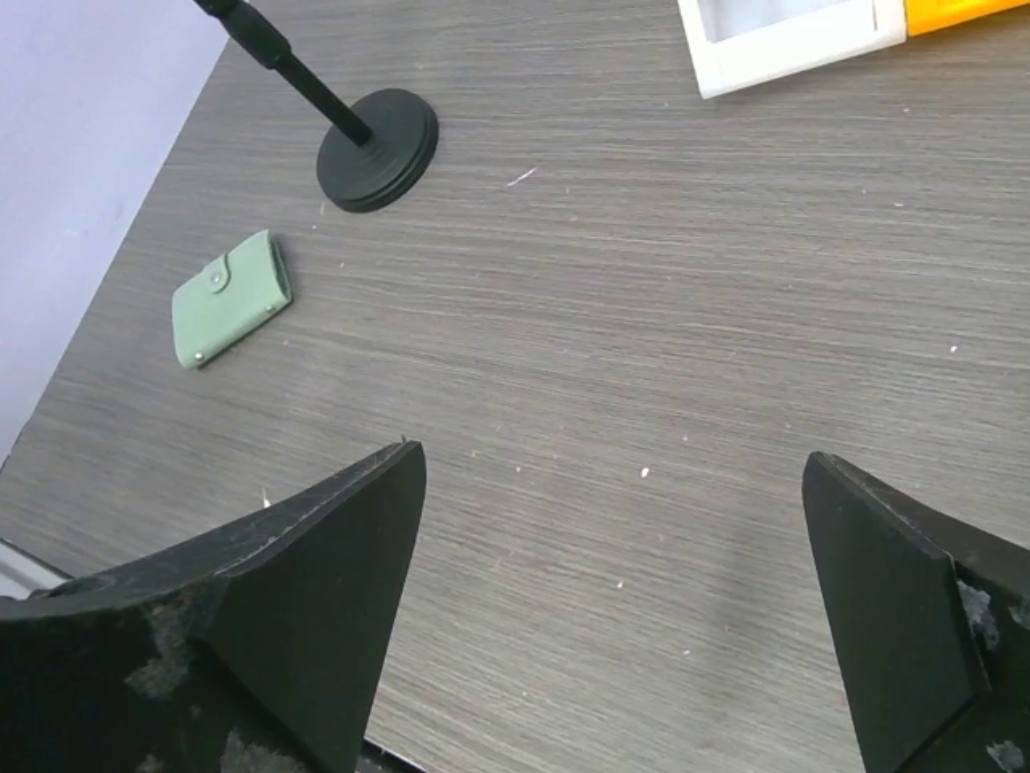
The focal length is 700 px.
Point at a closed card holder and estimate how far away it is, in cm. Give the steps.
Pixel: (232, 298)
Edges: (174, 335), (284, 261)
Size in pixels = √((284 - 174)² + (335 - 261)²) = 133 px
Physical size ≈ 11.0 cm
Distance = focal length · physical size / size in pixels = 700 · 11.0 / 133 = 57.9 cm
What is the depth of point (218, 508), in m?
0.497
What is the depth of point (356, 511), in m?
0.116
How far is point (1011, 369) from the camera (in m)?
0.338
